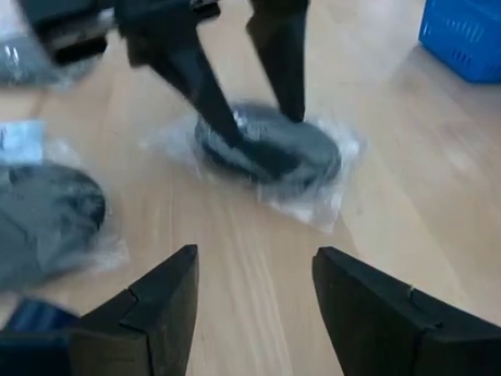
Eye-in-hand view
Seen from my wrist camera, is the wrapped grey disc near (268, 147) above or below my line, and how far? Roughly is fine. up by 8 mm
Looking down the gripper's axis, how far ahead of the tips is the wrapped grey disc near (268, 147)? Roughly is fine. 122 mm
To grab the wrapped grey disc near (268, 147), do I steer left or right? right
